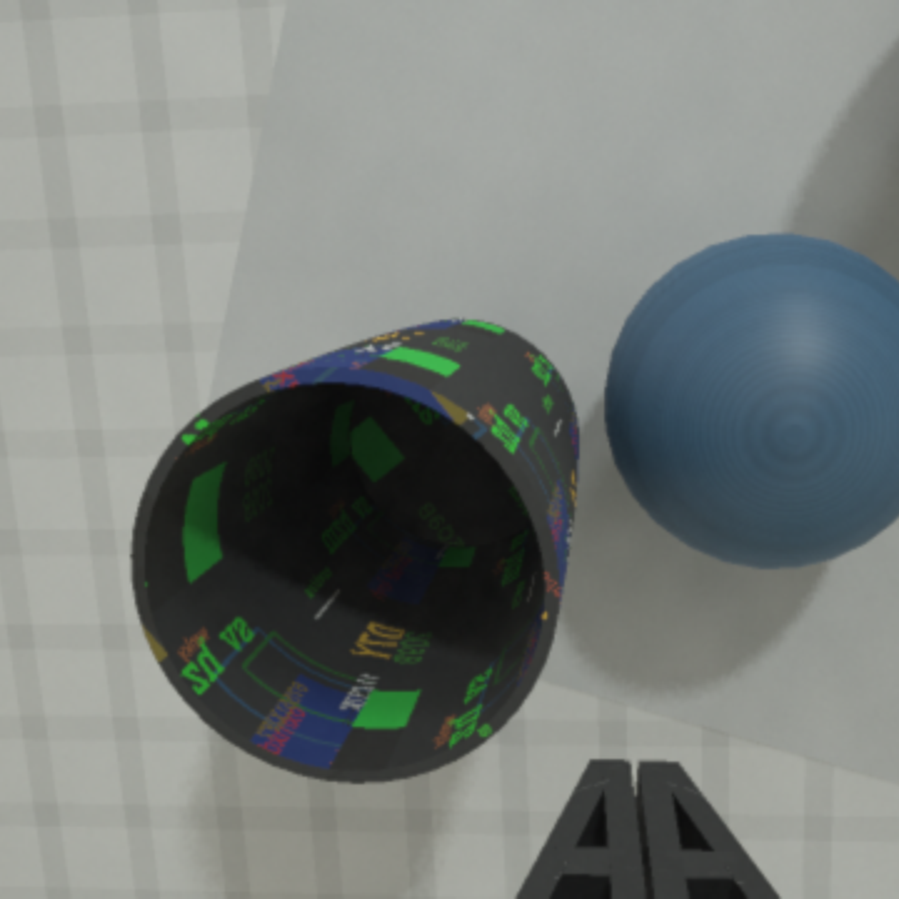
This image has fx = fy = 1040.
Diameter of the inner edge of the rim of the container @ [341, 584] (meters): 0.058
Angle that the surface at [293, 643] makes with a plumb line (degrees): 1
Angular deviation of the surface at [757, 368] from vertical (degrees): 67
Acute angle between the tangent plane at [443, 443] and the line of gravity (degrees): 90
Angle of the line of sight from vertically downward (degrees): 16
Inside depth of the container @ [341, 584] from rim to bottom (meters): 0.103
